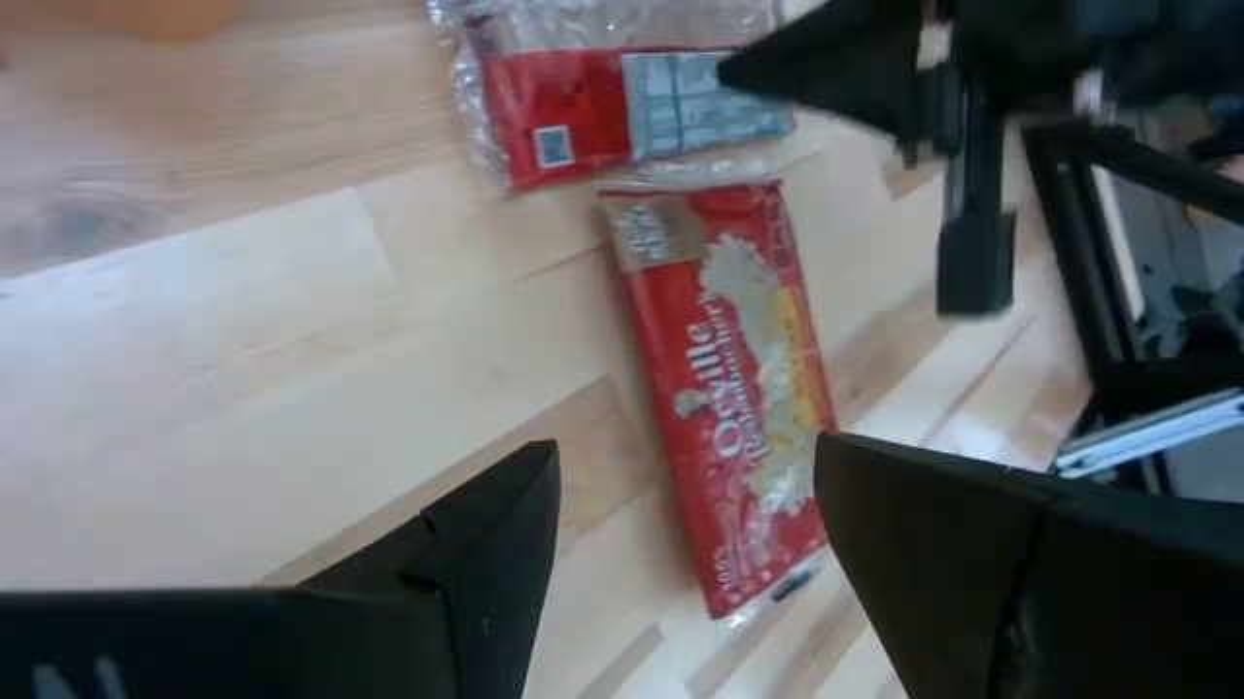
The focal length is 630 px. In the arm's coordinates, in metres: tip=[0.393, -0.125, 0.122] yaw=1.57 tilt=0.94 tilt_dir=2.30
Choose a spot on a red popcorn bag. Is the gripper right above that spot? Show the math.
Red popcorn bag: pixel (632, 68)
Going straight down, the gripper lands at: (384, 479)
Gap right in the image ≈ 0.066 m
Gap up in the image ≈ 0.155 m
Image right, in the arm's axes = (cos(yaw), sin(yaw)) = (cos(1.57), sin(1.57)) = (0.001, 1.000)
Image up, in the arm's axes = (-sin(yaw), cos(yaw)) = (-1.000, 0.001)
Move = gap right · image right + gap up · image up = 0.066 · (0.001, 1.000) + 0.155 · (-1.000, 0.001) = (-0.155, 0.066) m
Target = tip + move = (0.393, -0.125) + (-0.155, 0.066) = (0.238, -0.059) m
Length of the move = √((-0.155)² + 0.066²) = 0.168 m
Lined up (within 0.02 m)? 0.168 ≥ 0.02, so no
